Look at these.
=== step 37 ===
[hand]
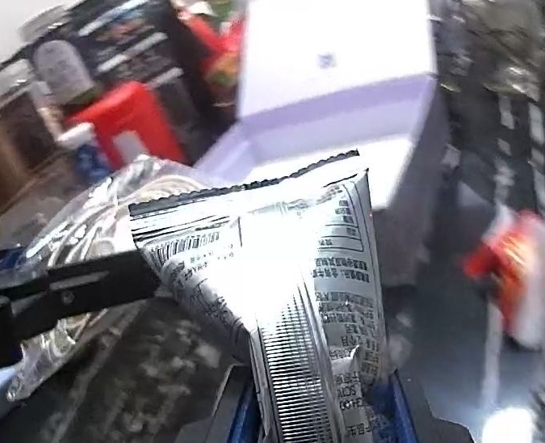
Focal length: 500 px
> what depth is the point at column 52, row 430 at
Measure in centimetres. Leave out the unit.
32.0
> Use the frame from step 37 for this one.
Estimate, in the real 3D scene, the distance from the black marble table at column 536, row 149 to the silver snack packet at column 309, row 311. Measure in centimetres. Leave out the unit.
33.9
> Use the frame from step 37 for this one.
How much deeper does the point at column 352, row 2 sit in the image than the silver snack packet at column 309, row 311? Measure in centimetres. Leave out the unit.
39.4
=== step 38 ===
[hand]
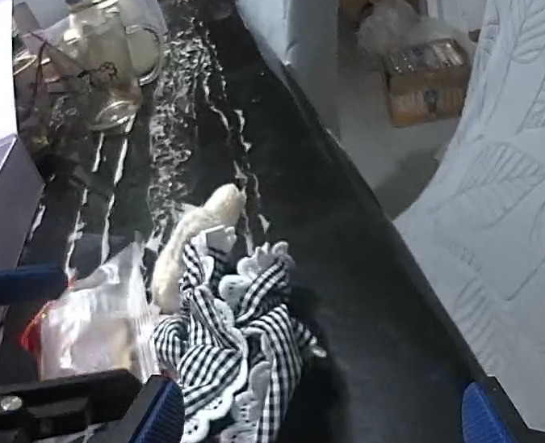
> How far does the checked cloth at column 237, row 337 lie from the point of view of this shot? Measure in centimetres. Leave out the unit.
17.5
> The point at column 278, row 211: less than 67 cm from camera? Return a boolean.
True
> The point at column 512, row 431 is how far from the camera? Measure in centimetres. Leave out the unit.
8.5
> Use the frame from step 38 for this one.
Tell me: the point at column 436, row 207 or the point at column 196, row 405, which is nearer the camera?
point at column 196, row 405
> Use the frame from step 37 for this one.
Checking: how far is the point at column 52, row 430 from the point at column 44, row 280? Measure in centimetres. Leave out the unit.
23.0
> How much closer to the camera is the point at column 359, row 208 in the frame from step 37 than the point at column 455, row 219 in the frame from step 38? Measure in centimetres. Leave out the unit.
39.6
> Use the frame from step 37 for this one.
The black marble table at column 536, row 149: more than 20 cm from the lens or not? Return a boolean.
True
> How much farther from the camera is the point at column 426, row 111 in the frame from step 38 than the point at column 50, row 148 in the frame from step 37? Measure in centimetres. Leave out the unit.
122.3
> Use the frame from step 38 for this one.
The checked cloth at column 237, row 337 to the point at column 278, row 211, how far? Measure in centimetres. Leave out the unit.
14.9
